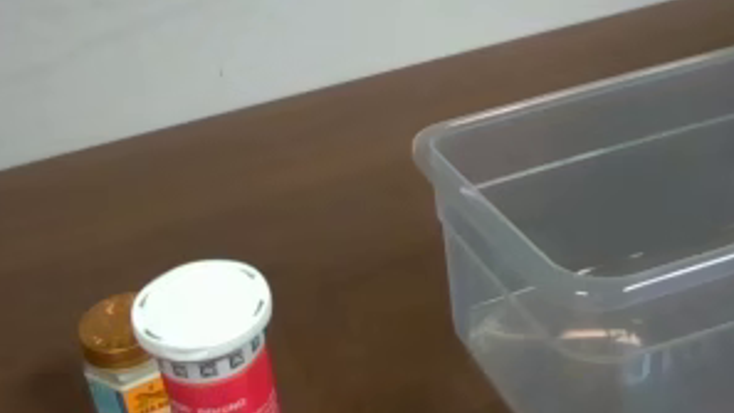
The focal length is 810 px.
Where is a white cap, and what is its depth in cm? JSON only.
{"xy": [203, 305], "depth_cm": 18.4}
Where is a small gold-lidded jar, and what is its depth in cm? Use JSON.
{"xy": [122, 369], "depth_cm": 33.2}
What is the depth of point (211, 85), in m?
0.64
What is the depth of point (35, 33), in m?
0.58
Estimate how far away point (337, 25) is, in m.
0.65
